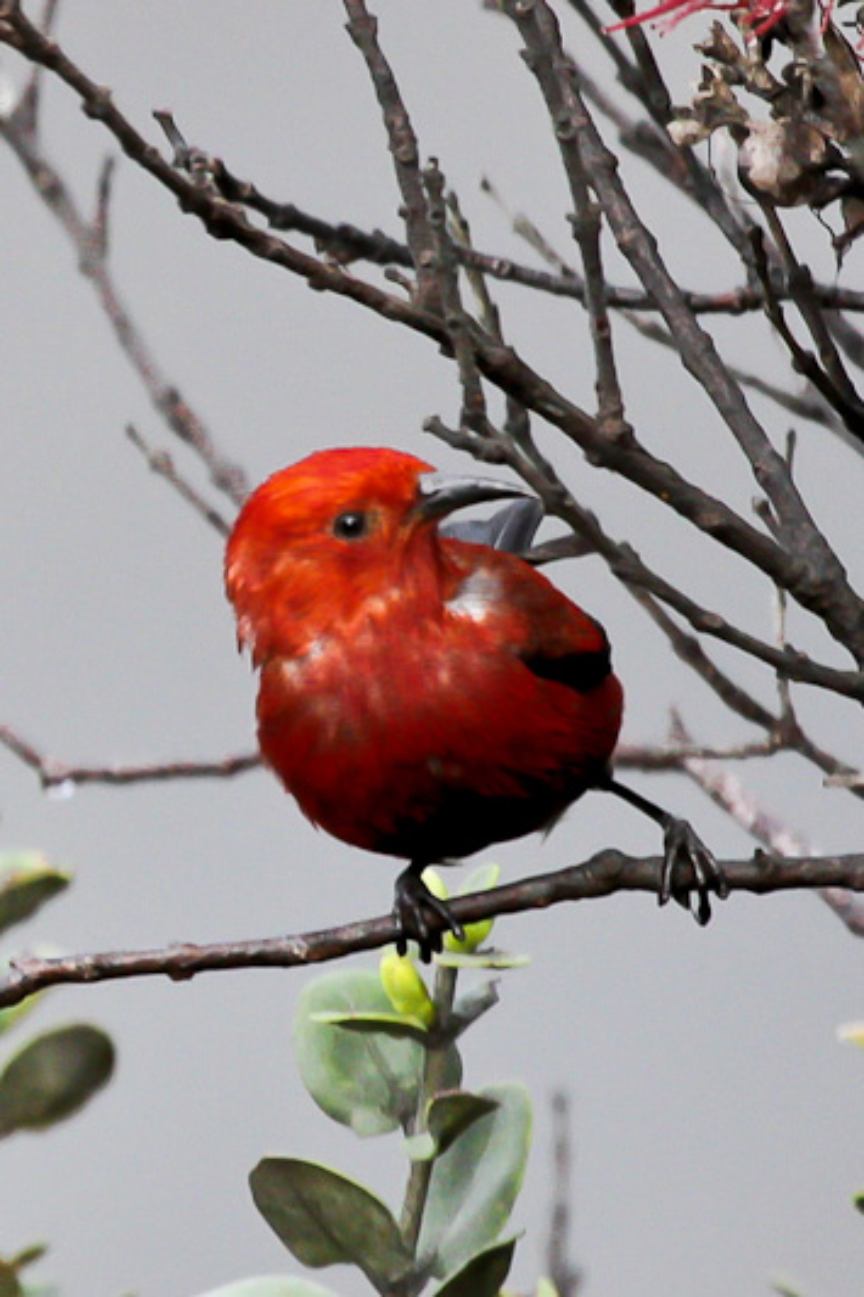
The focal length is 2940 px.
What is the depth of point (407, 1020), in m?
0.417
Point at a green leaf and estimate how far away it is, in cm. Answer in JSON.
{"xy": [478, 1181], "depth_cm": 41.3}
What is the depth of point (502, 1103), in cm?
41.2
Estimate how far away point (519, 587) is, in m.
0.564
